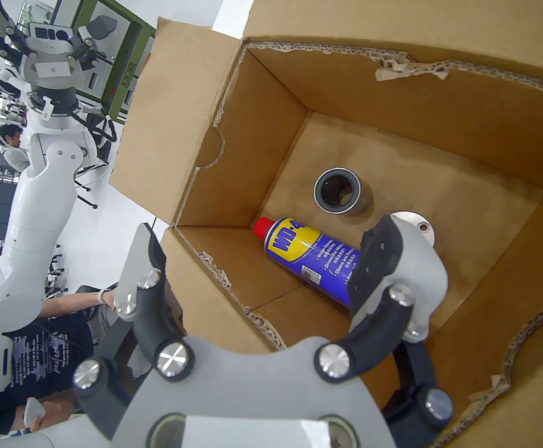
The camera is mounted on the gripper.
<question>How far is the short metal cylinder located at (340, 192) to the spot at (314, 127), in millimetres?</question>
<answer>Around 117 millimetres</answer>
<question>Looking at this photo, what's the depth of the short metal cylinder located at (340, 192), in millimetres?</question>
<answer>Around 281 millimetres</answer>
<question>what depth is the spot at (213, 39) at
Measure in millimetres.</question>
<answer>Around 211 millimetres</answer>
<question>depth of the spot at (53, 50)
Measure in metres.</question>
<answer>Around 0.223 metres</answer>
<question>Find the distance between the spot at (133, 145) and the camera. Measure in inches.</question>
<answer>Around 10.4 inches</answer>
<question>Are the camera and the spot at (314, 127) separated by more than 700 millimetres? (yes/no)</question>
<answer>No</answer>
